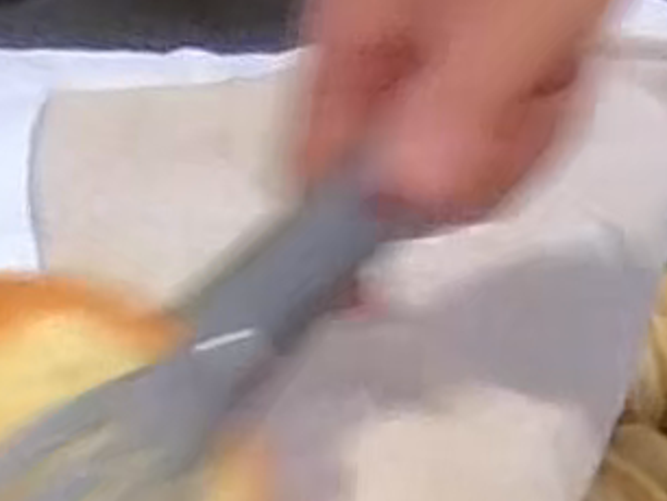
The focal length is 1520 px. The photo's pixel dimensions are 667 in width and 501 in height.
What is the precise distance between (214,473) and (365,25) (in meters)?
0.146

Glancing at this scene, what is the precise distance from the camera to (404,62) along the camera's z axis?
0.411 m

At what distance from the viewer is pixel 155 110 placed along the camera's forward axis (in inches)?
27.12

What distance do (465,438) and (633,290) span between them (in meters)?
0.128

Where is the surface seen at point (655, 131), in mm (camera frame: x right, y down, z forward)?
(154, -57, 738)

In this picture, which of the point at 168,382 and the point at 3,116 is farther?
the point at 3,116

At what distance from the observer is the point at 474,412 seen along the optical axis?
618 mm

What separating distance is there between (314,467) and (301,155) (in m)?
0.182

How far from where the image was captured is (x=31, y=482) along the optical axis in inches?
11.61

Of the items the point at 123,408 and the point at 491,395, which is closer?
the point at 123,408

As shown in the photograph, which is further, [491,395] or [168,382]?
[491,395]

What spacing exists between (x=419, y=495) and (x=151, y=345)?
0.273 m

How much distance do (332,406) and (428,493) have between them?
5.0 cm

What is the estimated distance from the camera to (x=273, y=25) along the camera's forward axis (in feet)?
9.535

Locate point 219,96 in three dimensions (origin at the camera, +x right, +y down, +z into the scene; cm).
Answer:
(-5.2, -6.9, 69.5)

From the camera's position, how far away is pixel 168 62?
0.848 meters

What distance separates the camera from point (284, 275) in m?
0.347

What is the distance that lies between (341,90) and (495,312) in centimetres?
25.7

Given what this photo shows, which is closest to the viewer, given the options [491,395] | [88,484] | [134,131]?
[88,484]

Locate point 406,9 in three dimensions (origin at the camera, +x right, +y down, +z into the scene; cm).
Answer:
(1.9, -6.4, 41.0)

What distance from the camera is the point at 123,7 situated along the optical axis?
9.028 ft

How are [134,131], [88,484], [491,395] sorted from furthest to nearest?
[134,131]
[491,395]
[88,484]

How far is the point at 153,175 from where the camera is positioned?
2.277 ft
